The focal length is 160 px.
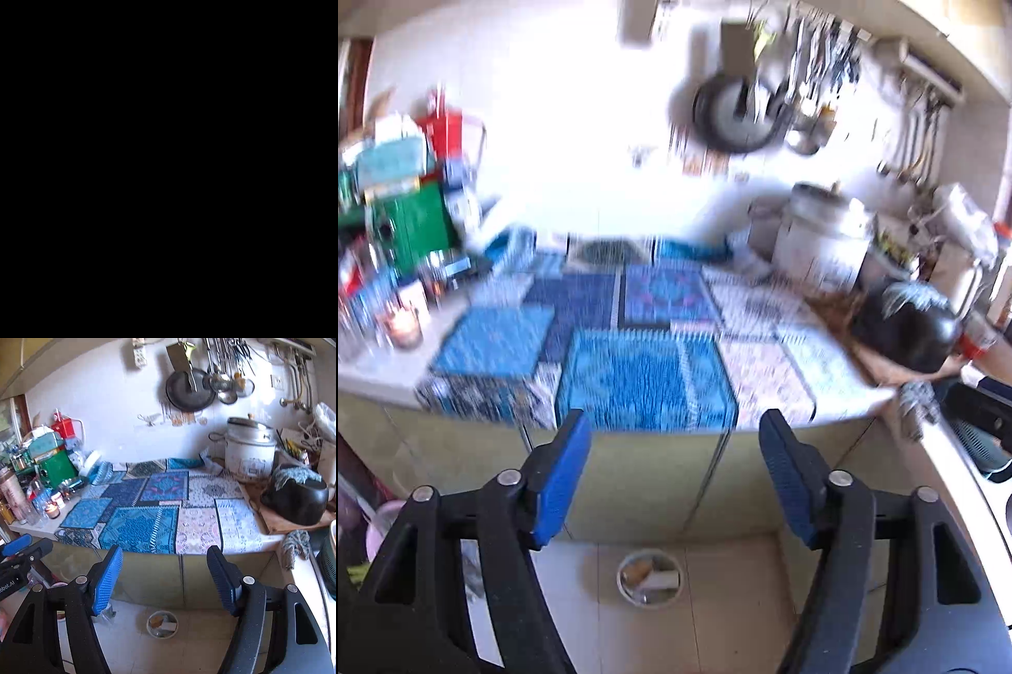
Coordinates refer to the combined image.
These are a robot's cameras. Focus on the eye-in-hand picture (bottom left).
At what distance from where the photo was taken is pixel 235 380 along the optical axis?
499 millimetres

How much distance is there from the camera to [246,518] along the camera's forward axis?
18.61 inches

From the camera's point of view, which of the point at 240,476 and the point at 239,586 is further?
the point at 240,476

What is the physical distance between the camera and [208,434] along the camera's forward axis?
2.462 feet

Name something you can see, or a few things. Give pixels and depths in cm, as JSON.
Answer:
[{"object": "green box", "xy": [57, 467], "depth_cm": 68.9}, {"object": "black pot", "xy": [297, 498], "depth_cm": 36.0}, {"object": "white rice cooker", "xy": [249, 451], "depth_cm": 53.8}]

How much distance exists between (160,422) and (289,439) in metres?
0.67

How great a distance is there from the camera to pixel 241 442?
53.9 cm

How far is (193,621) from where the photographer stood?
2.703 ft

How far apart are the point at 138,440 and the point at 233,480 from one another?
0.55 metres

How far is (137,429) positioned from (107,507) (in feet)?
1.51

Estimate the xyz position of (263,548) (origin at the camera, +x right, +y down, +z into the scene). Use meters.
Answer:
(0.284, 0.124, 0.397)

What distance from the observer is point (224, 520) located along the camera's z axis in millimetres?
480

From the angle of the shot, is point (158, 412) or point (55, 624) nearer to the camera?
point (55, 624)

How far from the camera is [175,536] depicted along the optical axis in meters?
0.45

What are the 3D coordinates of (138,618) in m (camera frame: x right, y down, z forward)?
(-0.197, 0.776, 0.881)

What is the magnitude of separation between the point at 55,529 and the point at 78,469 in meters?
0.39

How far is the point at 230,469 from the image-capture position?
25.88 inches

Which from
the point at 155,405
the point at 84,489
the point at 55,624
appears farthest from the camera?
the point at 84,489
